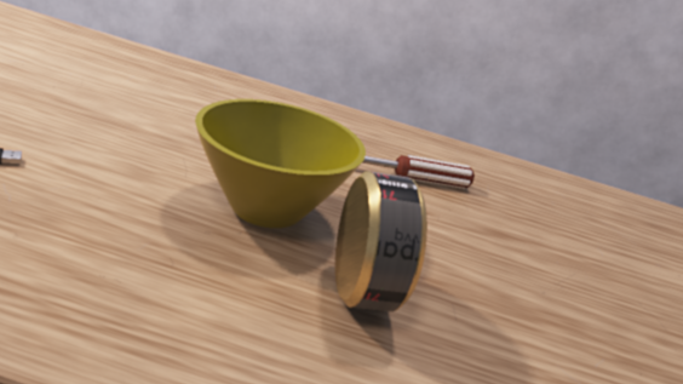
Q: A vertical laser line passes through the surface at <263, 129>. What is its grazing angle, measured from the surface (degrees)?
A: 27°
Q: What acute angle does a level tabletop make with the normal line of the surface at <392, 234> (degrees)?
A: 38°
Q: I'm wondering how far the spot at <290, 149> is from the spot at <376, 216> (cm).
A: 16.9 cm
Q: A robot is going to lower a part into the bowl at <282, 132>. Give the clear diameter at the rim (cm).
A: 11.5 cm
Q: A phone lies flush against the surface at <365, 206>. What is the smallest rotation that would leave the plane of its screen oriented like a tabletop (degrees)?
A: 89°
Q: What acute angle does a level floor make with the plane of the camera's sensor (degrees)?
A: 63°
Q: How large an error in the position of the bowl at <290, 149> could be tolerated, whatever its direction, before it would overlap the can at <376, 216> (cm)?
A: 1.2 cm
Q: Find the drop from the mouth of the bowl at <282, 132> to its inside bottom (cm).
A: 6.1 cm
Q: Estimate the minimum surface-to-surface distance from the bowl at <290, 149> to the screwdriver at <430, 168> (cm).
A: 6.9 cm
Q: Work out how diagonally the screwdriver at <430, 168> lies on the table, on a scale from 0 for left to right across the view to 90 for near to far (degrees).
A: 7°
